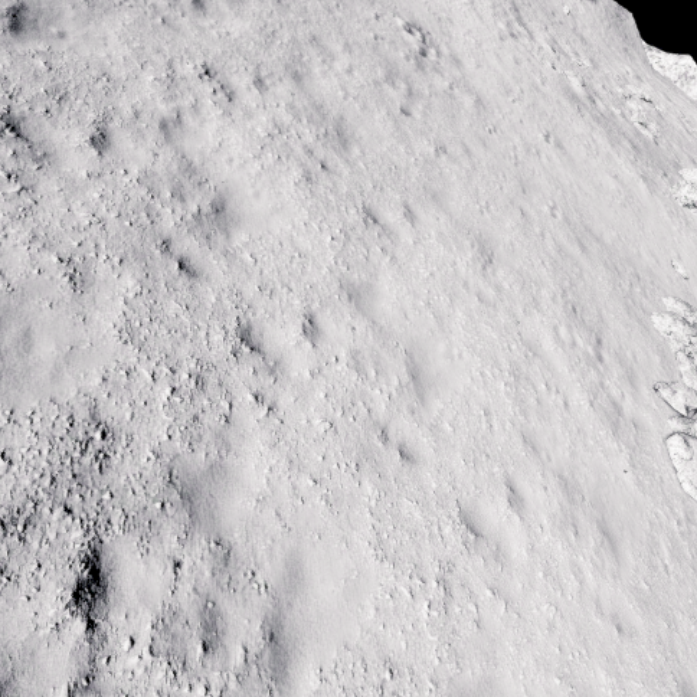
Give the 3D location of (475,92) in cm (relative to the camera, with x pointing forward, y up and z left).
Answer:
(1481, 844, -418)

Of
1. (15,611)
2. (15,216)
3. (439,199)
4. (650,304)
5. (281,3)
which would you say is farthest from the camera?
(650,304)

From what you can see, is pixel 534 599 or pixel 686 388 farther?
pixel 686 388

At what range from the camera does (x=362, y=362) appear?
24.0 feet

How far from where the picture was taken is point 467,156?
1228 cm

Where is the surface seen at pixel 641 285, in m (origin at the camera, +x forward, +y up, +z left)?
(13.36, 1.83, -8.34)

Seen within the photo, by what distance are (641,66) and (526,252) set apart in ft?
102

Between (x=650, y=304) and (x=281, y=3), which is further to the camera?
(x=650, y=304)

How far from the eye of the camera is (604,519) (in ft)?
27.3

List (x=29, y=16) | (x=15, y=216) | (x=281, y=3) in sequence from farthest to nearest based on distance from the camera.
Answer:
1. (x=281, y=3)
2. (x=29, y=16)
3. (x=15, y=216)

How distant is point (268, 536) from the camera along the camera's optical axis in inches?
214

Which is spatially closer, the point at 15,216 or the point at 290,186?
the point at 15,216

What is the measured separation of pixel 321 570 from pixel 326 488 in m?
0.93

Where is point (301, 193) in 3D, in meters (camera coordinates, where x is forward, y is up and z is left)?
(8.40, 2.91, 0.88)

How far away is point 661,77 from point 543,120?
30289 mm

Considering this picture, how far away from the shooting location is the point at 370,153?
33.3 feet

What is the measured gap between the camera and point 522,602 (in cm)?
675

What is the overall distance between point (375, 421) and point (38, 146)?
598cm

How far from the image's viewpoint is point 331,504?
6.00 m

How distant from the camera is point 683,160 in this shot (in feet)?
73.0

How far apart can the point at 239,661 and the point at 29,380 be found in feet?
11.6

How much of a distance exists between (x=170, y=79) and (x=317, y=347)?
18.5 feet

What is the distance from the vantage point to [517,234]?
1156 centimetres
